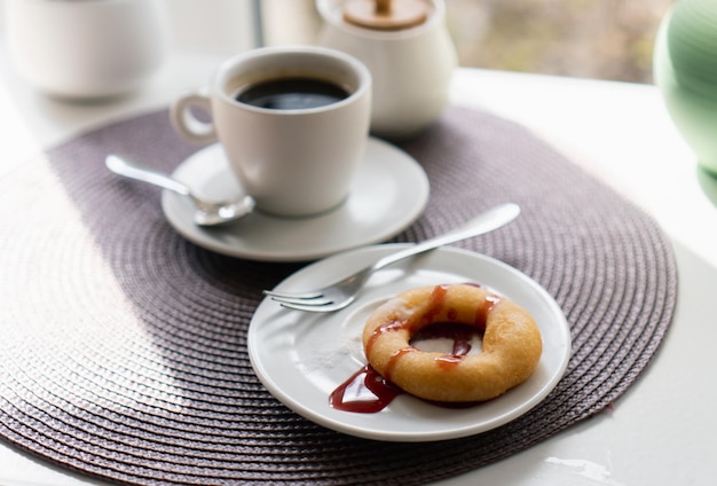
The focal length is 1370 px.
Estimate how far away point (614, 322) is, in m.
0.69
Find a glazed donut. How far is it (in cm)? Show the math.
Location: (454, 369)
Opposite edges: (364, 337), (541, 349)
Size in pixels = √((541 − 364)² + (349 − 337)²) = 177 px
True size ≈ 8.1 cm
Distance from the camera = focal length × true size / size in pixels = 1370 × 8.1 / 177 = 62.7 cm
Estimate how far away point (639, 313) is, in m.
0.69
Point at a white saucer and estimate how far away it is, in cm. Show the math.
Location: (339, 347)
Opposite edges: (250, 350), (568, 341)
Size in pixels = √((568 − 250)² + (350 − 341)²) = 318 px
True size ≈ 15.2 cm
Distance from the camera = focal length × true size / size in pixels = 1370 × 15.2 / 318 = 65.5 cm
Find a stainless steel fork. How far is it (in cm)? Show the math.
Location: (357, 279)
Opposite edges: (284, 306), (518, 208)
Size in pixels = √((518 − 284)² + (306 − 208)²) = 254 px
True size ≈ 12.9 cm
Distance from the camera = focal length × true size / size in pixels = 1370 × 12.9 / 254 = 69.6 cm
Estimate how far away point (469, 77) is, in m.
0.96
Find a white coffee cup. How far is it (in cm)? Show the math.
Location: (285, 135)
Opposite edges: (182, 96), (363, 151)
Size in pixels = √((363 − 182)² + (151 − 96)²) = 189 px
True size ≈ 10.4 cm
Distance from the camera = focal length × true size / size in pixels = 1370 × 10.4 / 189 = 75.4 cm
